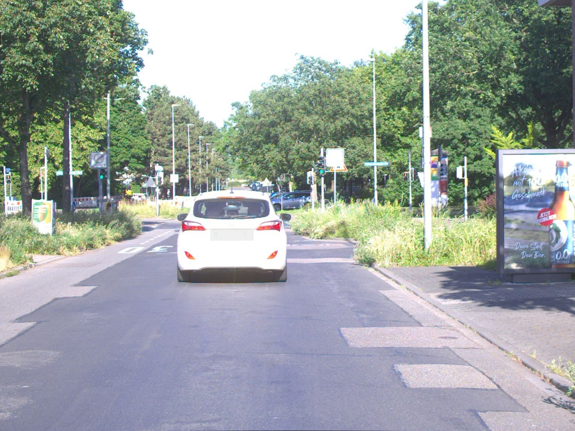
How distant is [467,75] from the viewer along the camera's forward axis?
60.2 metres

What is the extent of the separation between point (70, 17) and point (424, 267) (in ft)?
43.4

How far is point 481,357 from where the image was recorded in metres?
11.6

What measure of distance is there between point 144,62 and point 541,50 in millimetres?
27676

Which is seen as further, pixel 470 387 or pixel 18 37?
pixel 18 37

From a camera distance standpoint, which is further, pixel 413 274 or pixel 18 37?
pixel 18 37

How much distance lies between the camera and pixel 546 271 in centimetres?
1849

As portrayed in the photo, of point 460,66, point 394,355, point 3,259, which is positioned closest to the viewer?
point 394,355

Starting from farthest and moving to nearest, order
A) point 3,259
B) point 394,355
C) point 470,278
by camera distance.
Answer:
point 3,259 > point 470,278 > point 394,355

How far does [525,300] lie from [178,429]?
30.4 ft

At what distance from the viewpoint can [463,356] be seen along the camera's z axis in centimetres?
1146

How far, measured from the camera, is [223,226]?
19.0m

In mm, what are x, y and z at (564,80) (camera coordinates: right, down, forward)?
(12670, -6147, 56404)

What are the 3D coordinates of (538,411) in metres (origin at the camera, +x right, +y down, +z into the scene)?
(1.79, 1.39, 8.76)

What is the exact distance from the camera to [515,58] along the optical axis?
193 ft

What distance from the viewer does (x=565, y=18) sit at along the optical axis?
193 ft

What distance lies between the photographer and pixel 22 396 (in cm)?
923

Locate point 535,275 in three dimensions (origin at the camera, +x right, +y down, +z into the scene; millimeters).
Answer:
(3744, 903, 18579)

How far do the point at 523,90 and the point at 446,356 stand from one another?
52.7 m

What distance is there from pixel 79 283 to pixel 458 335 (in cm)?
902

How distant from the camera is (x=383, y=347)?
12.0 m

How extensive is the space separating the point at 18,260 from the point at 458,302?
11.1 meters
